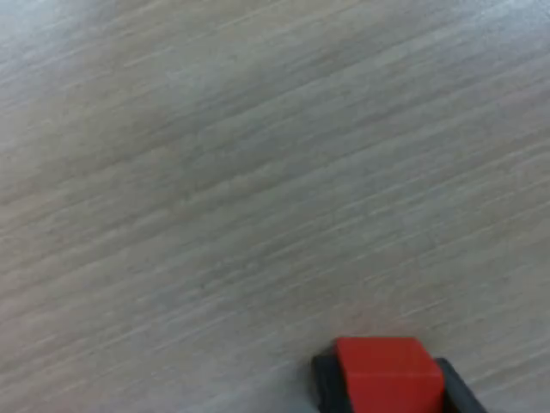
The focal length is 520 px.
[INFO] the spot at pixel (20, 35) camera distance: 15 cm.
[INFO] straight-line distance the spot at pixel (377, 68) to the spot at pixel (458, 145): 3 cm.
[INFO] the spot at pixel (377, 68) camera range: 15 cm.
